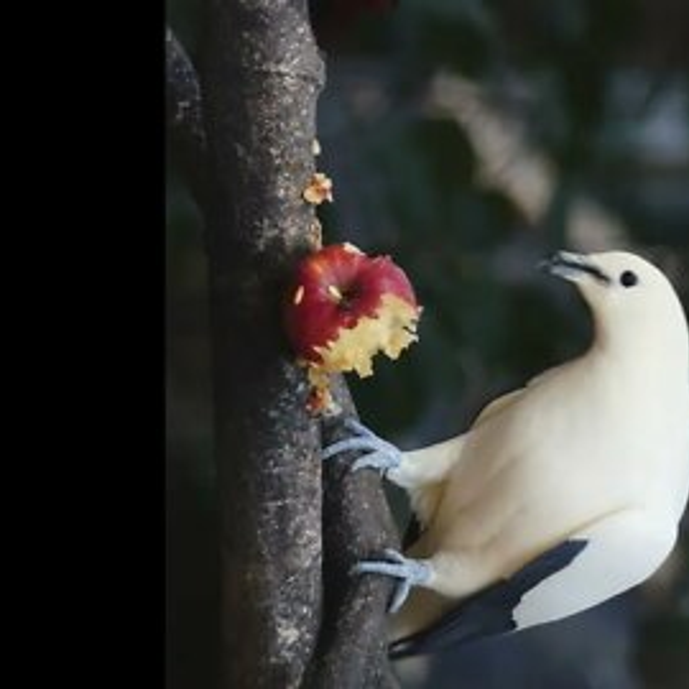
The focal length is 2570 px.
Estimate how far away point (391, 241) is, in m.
1.444
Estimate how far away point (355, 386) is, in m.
1.422
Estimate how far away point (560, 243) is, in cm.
146.2
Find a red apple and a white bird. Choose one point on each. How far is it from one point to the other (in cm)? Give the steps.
Red apple: pixel (348, 312), depth ≈ 136.5 cm
White bird: pixel (549, 473), depth ≈ 143.2 cm
Difference across the image ≈ 14.0 cm
Depth difference = 143.2 - 136.5 = 6.7 cm
Straight-line distance = √(difference across the image² + depth difference²) = √(14.0² + 6.7²) = 15.5 cm
